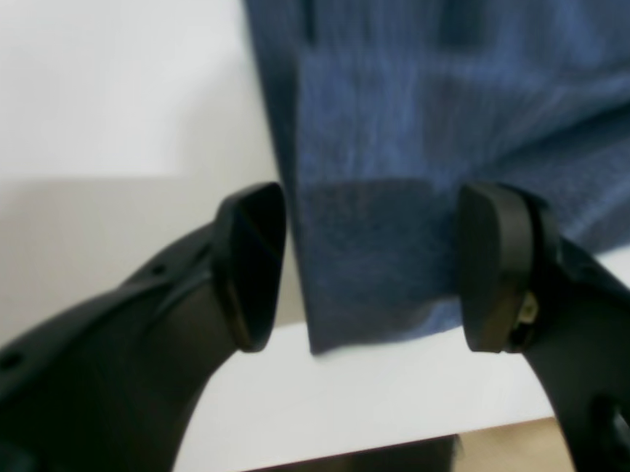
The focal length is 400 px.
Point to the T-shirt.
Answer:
[490,75]

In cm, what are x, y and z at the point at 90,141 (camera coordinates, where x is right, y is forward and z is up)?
(-6.0, 11.9, 2.6)

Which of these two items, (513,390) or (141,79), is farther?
(513,390)

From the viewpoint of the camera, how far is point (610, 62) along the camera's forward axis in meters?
0.117

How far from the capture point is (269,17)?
11.1 cm

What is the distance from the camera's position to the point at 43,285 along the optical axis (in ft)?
0.424

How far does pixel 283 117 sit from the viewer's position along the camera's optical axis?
11.7 centimetres

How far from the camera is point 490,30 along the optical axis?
4.48 inches

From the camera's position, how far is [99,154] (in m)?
0.120

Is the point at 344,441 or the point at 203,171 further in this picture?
the point at 344,441

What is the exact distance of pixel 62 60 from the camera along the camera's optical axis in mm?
113

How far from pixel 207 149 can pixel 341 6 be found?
55 millimetres

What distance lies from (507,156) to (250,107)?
0.079 meters

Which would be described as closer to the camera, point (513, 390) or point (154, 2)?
point (154, 2)

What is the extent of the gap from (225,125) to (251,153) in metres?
0.010

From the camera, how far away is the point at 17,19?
11.0 cm

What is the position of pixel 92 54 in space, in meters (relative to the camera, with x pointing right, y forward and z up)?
(-0.057, 0.113, 0.048)

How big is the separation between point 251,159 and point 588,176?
104 mm
